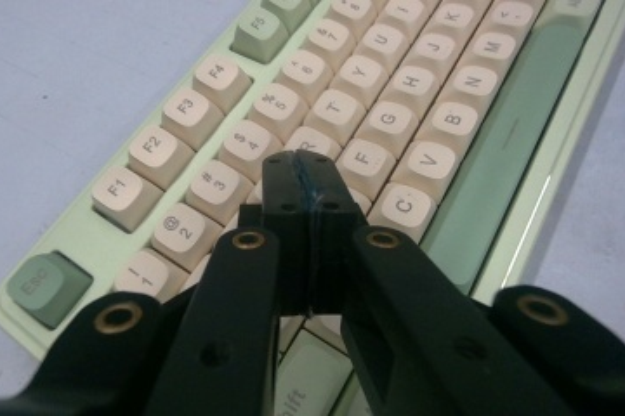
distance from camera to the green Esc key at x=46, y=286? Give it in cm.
Roughly 11.4 centimeters

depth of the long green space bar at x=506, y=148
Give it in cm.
Roughly 12.2 centimeters

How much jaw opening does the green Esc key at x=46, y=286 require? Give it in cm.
Roughly 1.9 centimeters

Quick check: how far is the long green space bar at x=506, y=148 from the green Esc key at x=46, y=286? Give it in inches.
Roughly 6.0 inches

